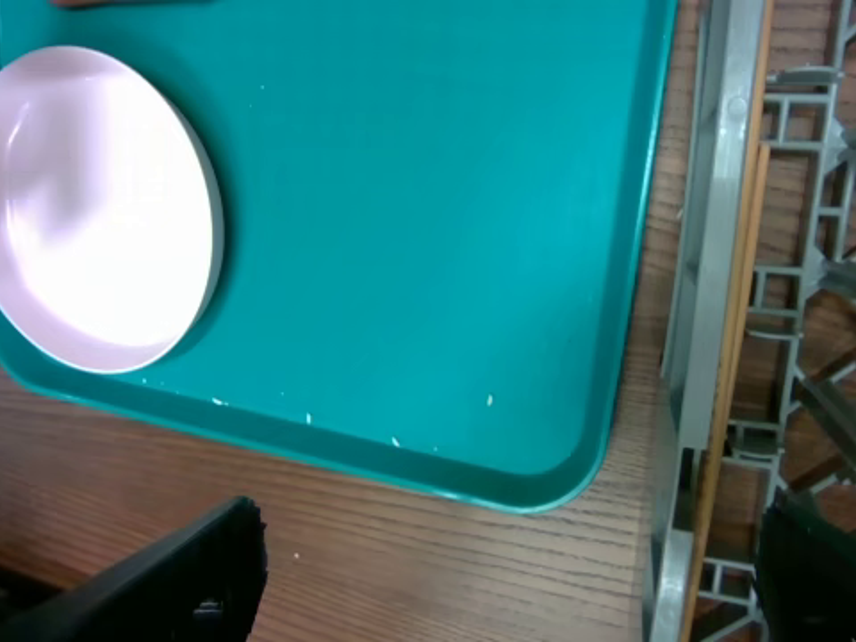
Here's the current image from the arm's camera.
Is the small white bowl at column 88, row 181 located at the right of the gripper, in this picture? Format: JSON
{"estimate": false}
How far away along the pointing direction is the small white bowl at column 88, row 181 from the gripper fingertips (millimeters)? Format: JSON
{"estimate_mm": 275}
